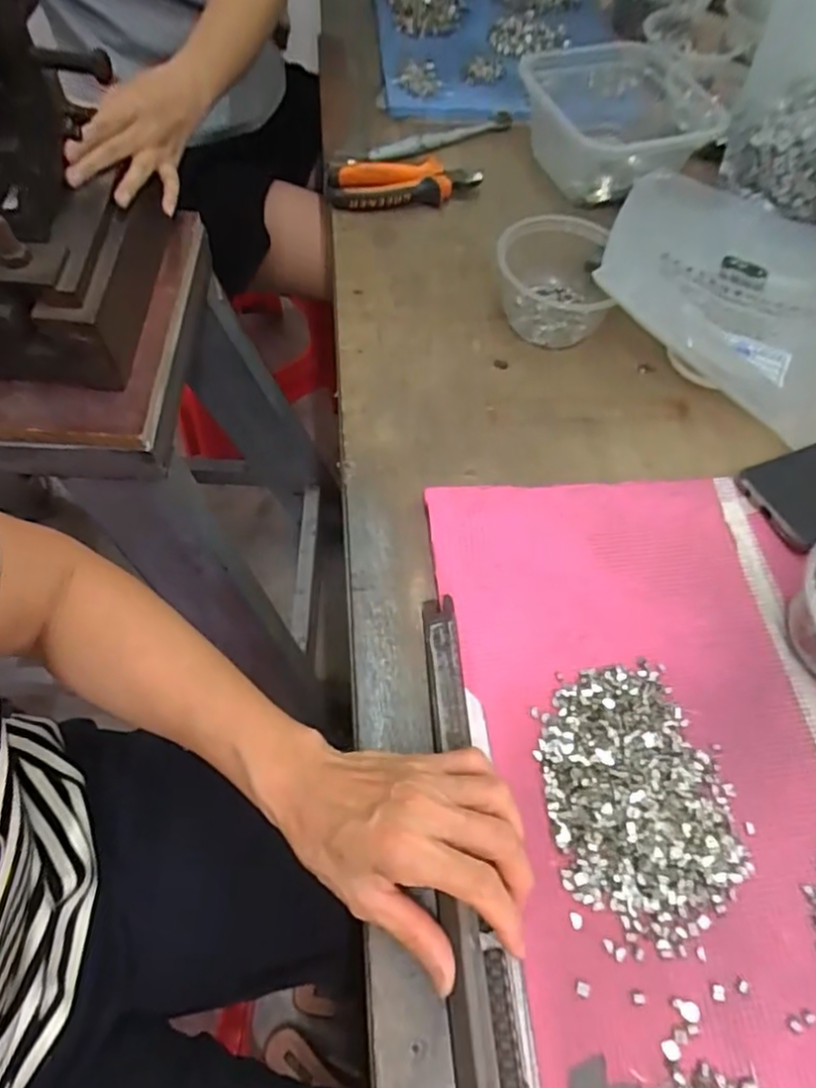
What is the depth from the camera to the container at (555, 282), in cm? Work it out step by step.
Edges: (555, 214), (555, 349)
True size across the view ≈ 11.7 cm
Size in the image = 349 - 214 = 135 px
Focal length ≈ 650 px
Distance = focal length × true size / size in the image = 650 × 11.7 / 135 = 56.3 cm
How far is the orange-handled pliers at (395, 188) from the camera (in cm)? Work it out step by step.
Edges: (325, 185), (481, 183)
True size across the view ≈ 15.8 cm
Size in the image = √((481 - 325)² + (185 - 183)²) = 156 px
Distance = focal length × true size / size in the image = 650 × 15.8 / 156 = 65.8 cm
